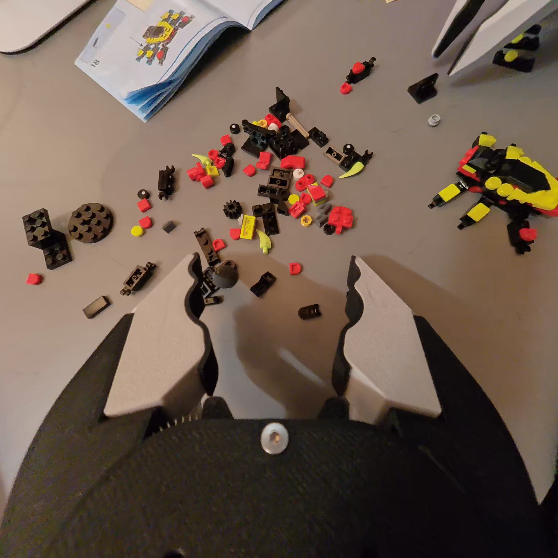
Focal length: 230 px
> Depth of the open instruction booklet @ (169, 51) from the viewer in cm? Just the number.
19.0
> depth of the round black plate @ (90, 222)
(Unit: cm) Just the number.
17.6
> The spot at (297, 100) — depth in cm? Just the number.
19.4
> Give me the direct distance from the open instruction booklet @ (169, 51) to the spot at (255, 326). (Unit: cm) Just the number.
23.1
